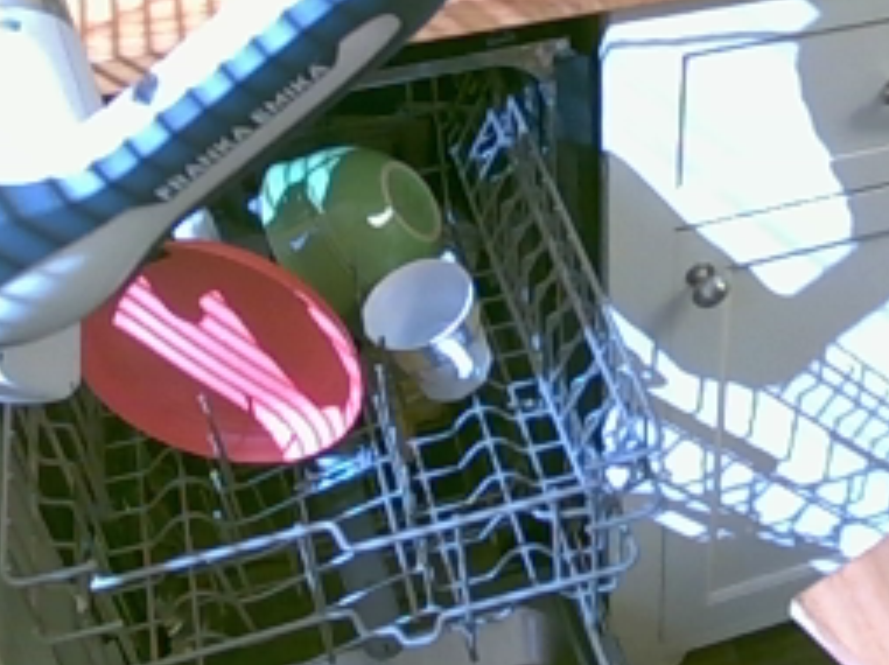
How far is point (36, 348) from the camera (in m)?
0.697
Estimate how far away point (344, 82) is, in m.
0.514
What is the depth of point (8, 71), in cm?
52.6
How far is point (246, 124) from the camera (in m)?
0.501
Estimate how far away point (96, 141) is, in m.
0.497
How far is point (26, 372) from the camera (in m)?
0.687
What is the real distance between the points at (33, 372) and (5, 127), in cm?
22.1
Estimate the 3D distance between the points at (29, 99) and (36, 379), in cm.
22.2
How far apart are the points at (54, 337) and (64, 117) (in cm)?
21.8
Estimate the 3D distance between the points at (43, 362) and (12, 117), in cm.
22.5
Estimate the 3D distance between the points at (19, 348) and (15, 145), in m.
0.213
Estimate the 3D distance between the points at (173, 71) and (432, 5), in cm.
9.5
